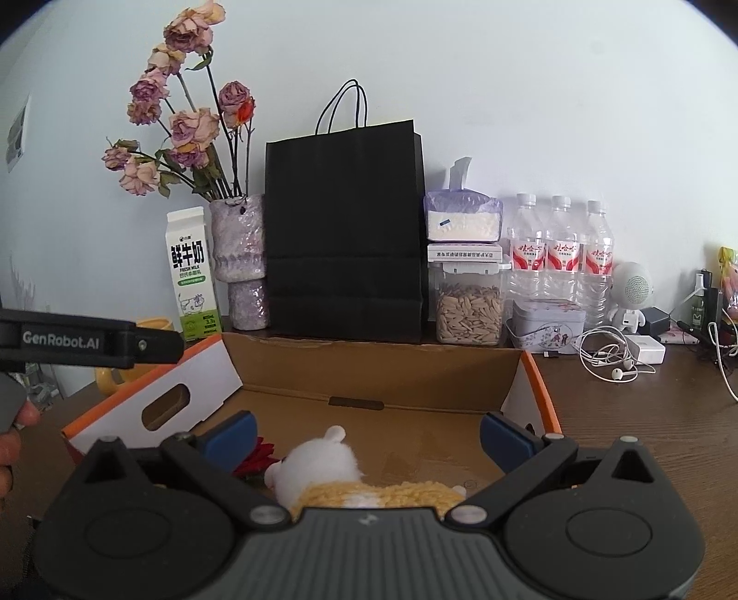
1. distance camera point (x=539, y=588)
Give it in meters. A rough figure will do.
0.04 m from the camera.
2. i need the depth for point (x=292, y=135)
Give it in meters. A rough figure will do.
Somewhere near 0.57 m.
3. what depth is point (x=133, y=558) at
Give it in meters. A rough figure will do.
It's 0.04 m away.
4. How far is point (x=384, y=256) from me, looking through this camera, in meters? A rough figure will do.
Looks like 0.49 m.
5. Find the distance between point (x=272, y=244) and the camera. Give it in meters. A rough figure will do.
I'd estimate 0.54 m.
